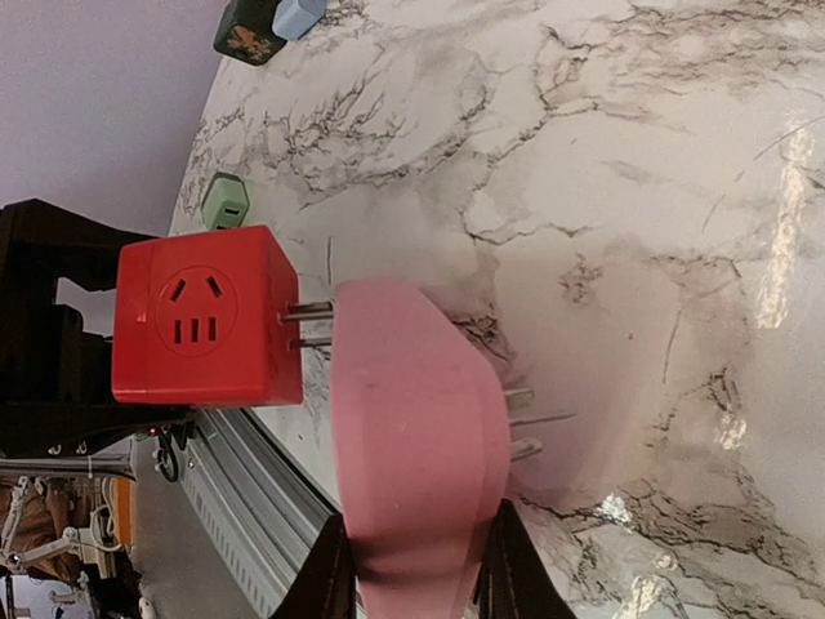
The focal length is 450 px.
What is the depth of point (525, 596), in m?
0.060
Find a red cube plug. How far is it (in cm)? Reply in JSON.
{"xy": [201, 335], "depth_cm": 13.4}
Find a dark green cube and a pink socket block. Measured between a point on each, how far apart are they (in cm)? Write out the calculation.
Dark green cube: at (245, 38), depth ≈ 33.8 cm
Pink socket block: at (419, 409), depth ≈ 7.2 cm
Difference across the image ≈ 29.9 cm
Depth difference = 33.8 − 7.2 = 26.6 cm
Straight-line distance = √(difference across the image² + depth difference²) = √(29.9² + 26.6²) = 40.0 cm
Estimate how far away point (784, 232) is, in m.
0.095
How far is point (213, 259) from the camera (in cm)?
14.1
